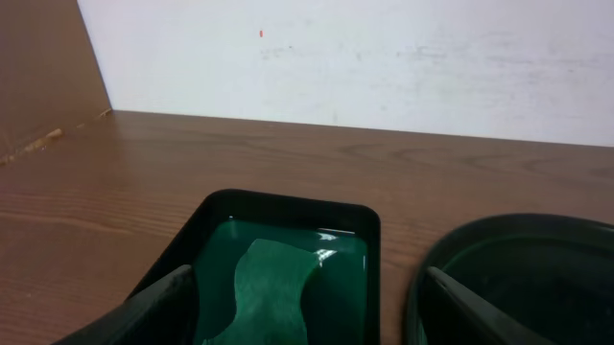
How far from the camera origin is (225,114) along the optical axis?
0.643m

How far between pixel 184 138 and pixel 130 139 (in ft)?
0.320

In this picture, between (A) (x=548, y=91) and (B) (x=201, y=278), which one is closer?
(B) (x=201, y=278)

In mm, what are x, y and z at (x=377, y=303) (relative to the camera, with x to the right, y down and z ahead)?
(57, 110, 262)

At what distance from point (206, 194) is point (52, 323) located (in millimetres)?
206

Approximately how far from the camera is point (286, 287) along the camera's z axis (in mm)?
260

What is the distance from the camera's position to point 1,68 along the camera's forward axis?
0.475m

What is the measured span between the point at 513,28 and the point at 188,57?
1.849 ft

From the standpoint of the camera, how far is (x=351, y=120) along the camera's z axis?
60.7 centimetres

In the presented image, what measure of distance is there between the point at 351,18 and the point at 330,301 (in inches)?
17.41

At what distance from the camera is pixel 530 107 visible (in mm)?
547

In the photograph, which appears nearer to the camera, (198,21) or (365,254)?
(365,254)

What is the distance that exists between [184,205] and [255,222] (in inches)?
4.11

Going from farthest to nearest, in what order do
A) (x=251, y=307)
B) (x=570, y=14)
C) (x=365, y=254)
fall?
(x=570, y=14) → (x=365, y=254) → (x=251, y=307)

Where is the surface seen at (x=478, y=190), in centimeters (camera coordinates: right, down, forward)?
(23.6, 2.4, 43.3)

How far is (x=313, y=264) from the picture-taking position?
0.286m

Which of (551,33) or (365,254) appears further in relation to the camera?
(551,33)

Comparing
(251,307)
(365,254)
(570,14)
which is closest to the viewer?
(251,307)

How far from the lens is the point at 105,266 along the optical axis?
1.030ft

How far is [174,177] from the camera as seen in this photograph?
457mm

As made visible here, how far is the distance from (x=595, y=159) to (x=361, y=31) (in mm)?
442

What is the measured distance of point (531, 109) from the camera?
54.9cm

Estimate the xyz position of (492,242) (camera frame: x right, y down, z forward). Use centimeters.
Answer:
(19.9, 7.6, 33.6)
